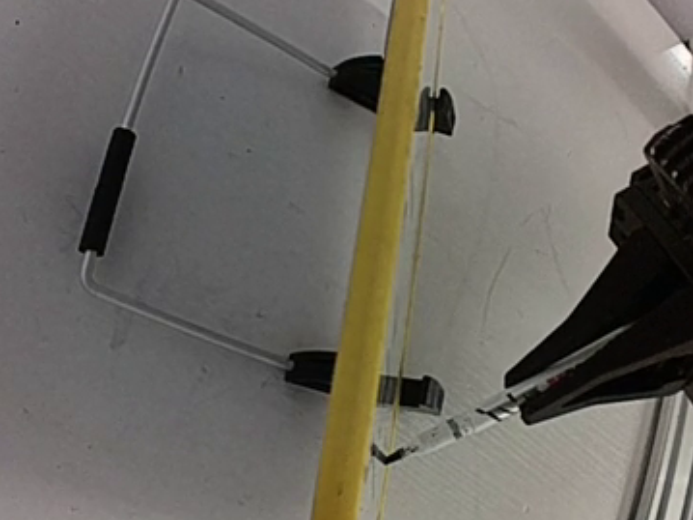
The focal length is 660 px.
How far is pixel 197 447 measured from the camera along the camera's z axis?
25.4 centimetres

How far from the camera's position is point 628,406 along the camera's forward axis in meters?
0.40

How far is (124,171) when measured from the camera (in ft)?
0.87

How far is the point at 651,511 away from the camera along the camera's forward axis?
0.37 m

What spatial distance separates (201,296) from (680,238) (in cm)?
19.7

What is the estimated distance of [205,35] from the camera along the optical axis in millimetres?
313

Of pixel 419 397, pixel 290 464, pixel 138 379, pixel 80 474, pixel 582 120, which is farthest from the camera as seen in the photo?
pixel 582 120

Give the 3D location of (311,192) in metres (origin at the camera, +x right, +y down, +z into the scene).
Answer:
(-0.017, -0.033, 0.320)

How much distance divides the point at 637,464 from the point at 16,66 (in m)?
0.42

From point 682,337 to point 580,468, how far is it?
0.17m

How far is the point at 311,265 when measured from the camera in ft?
1.01

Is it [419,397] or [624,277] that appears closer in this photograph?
[624,277]

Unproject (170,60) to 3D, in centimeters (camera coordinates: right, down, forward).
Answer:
(-8.5, -9.5, 29.9)

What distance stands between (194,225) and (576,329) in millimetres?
166

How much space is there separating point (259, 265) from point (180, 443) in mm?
87

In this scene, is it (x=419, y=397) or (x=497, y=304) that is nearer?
(x=419, y=397)

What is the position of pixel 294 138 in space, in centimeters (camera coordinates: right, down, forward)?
(-2.6, -6.1, 32.4)

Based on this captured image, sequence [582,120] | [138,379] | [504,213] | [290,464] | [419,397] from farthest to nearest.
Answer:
[582,120] > [504,213] > [419,397] > [290,464] > [138,379]

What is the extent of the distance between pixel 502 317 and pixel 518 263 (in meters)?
0.04

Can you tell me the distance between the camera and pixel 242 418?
268 millimetres

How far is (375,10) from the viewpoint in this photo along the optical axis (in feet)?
1.26

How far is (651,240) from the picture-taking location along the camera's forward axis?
0.24 metres

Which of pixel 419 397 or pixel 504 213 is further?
pixel 504 213
